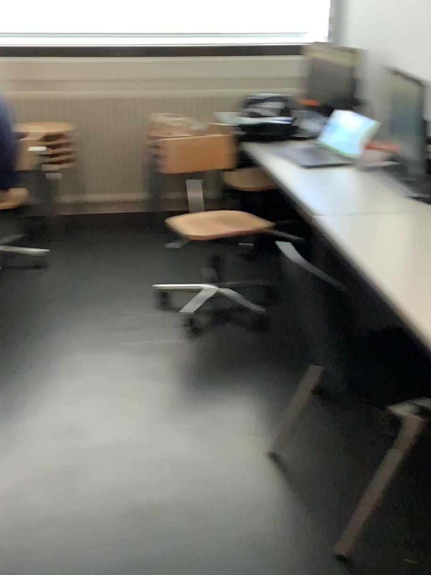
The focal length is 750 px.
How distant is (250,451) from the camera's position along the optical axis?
2667 millimetres

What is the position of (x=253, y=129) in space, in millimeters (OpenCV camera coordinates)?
(224, -918, 4333)

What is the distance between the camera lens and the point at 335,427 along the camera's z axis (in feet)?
9.20

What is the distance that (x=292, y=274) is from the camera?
4070mm

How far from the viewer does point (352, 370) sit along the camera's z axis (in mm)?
2980

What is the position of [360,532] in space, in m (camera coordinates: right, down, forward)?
(0.43, 0.72, 2.28)

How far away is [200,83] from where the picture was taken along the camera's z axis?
4.92m

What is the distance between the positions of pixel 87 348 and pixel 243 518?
49.6 inches

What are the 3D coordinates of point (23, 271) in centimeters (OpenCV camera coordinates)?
(-103, -9, 405)

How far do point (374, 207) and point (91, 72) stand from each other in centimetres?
252

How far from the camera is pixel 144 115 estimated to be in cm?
491

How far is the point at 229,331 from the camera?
352cm

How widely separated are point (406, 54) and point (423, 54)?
0.84 feet

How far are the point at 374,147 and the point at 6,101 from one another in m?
2.23

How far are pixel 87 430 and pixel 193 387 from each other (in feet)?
1.61

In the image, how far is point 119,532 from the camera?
89.8 inches

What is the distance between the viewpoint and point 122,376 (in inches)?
123

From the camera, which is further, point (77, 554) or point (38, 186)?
point (38, 186)

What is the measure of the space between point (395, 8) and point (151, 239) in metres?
1.97
